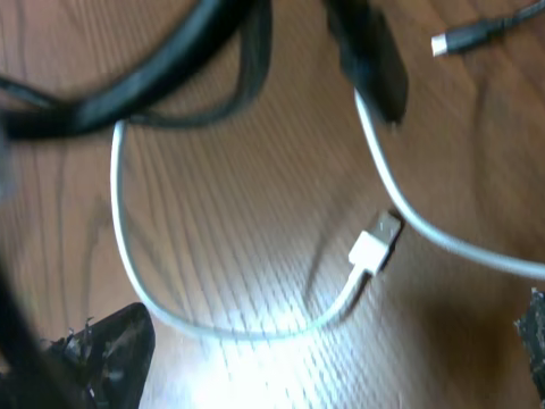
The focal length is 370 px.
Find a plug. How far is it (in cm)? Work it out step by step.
Location: (371, 249)
Opposite edges: (362, 267), (390, 215)
Size in pixels = √((390 - 362)² + (267 - 215)²) = 59 px
Real size ≈ 2.7 cm
Distance = focal length × real size / size in pixels = 370 × 2.7 / 59 = 16.9 cm
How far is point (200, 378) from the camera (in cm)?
18.6
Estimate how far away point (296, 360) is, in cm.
17.1
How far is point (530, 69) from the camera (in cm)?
16.5
